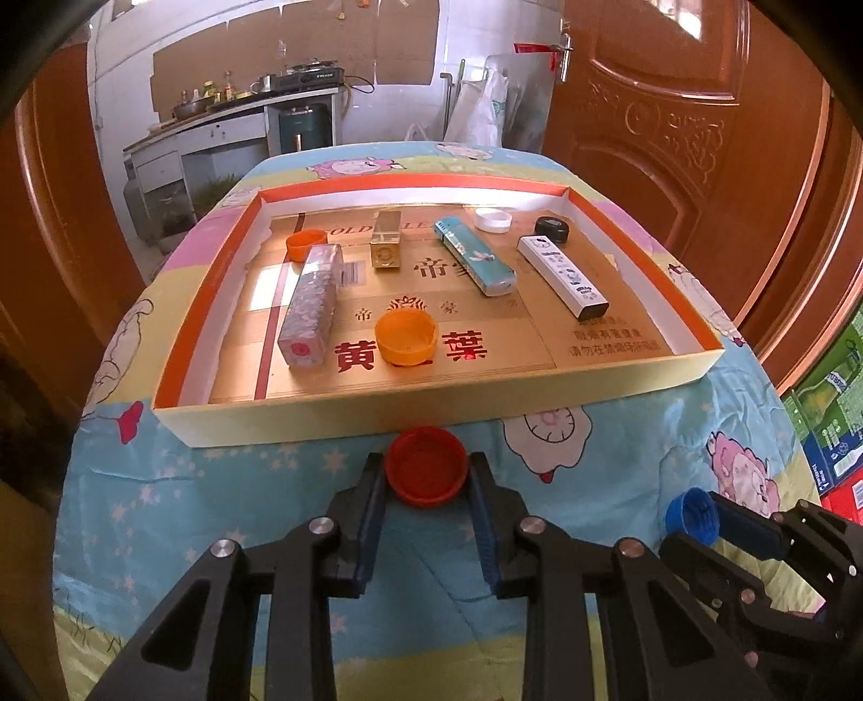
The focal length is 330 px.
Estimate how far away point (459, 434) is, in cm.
13.8
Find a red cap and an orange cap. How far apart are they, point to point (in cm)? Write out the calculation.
Red cap: at (426, 461), depth ≈ 12.2 cm
Orange cap: at (405, 334), depth ≈ 15.8 cm
Difference across the image ≈ 5.3 cm
Depth difference = 15.8 − 12.2 = 3.6 cm
Total distance = √(difference across the image² + depth difference²) = √(5.3² + 3.6²) = 6.4 cm
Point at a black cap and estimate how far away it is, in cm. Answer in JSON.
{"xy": [553, 227], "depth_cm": 23.9}
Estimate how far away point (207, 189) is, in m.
1.35
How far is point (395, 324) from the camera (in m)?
0.16
